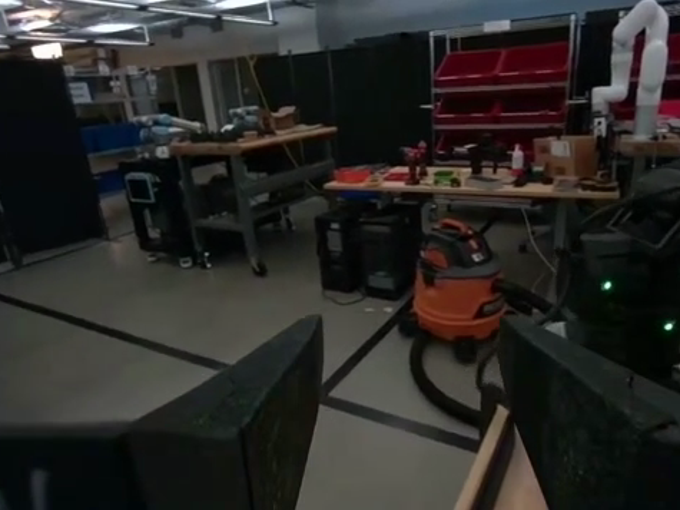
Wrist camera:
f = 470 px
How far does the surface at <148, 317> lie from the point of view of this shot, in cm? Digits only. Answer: 315.1
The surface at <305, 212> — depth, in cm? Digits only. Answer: 509.1
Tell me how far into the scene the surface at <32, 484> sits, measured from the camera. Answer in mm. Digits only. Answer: 37
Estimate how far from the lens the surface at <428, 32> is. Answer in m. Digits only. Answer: 4.442
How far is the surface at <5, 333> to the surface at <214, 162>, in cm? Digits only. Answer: 186.0
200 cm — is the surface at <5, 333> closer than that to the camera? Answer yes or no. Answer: no
